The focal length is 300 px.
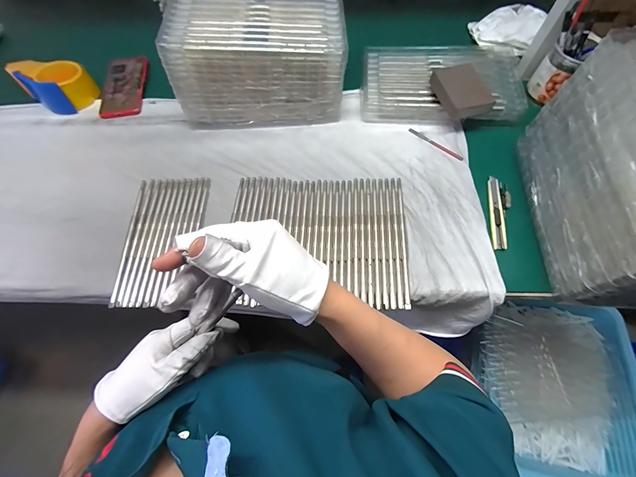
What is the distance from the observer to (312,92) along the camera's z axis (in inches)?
19.73

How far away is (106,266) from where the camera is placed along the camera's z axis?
430 mm

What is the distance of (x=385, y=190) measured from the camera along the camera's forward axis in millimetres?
488

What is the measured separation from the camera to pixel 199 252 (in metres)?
0.185

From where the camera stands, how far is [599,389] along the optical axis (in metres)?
0.580

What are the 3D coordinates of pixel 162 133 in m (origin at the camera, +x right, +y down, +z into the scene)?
(-0.289, -0.195, 0.555)

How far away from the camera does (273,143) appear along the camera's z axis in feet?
1.775

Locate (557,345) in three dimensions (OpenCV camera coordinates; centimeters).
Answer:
(50.6, 22.7, 63.3)

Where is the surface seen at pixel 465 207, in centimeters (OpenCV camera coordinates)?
(22.9, -4.8, 46.3)

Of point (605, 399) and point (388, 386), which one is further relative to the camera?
point (605, 399)

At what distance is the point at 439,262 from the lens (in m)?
0.427

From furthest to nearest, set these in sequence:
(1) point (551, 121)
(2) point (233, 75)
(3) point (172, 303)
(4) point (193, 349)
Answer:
(2) point (233, 75) > (1) point (551, 121) > (4) point (193, 349) > (3) point (172, 303)

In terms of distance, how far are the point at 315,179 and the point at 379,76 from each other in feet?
0.842

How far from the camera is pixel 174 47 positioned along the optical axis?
1.431 ft

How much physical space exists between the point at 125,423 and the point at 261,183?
35.6 centimetres

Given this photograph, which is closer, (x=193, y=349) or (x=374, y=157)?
(x=193, y=349)

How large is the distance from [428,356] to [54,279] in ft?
1.632

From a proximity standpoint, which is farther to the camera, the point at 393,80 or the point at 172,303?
the point at 393,80

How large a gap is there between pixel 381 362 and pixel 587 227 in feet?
0.980

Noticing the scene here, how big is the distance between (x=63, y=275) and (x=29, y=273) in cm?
5.3

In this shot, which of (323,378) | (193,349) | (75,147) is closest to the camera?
(323,378)

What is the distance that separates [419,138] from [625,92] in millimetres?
260

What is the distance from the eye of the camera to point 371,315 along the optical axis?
261mm
